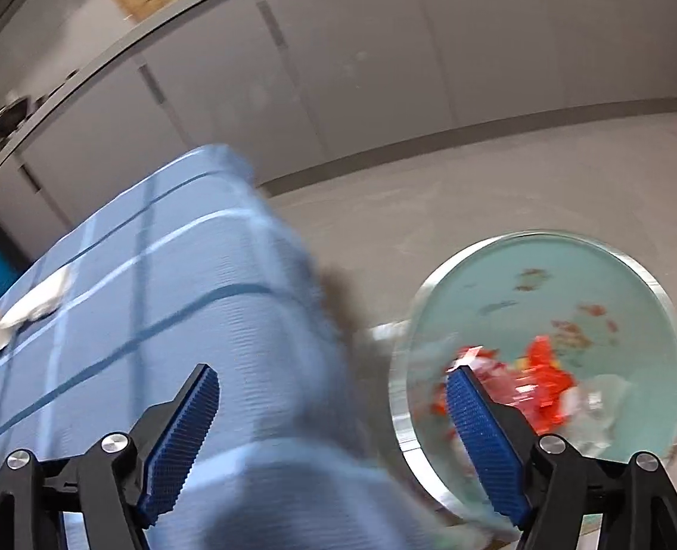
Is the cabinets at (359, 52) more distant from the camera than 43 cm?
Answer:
Yes
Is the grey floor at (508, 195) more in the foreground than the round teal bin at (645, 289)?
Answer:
No
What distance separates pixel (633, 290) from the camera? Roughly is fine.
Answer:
22 cm
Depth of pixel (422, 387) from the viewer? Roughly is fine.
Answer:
30 cm
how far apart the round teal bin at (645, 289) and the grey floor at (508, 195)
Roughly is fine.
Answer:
79 cm
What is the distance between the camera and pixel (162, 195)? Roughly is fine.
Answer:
37 cm
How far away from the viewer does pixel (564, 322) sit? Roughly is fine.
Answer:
31 cm
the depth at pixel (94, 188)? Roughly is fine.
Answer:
125 cm
